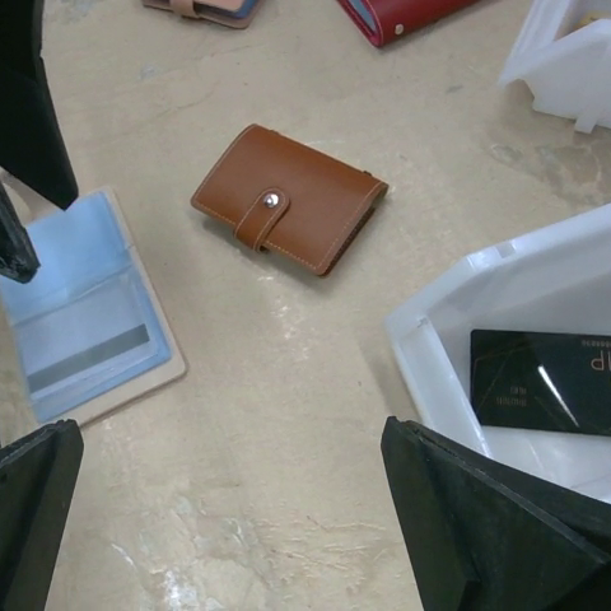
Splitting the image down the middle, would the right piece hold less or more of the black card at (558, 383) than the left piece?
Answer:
More.
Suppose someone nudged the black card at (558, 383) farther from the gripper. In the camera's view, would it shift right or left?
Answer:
Right.
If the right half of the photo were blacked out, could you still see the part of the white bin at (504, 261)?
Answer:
No.
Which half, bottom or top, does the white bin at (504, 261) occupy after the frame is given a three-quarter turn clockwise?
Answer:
Top.
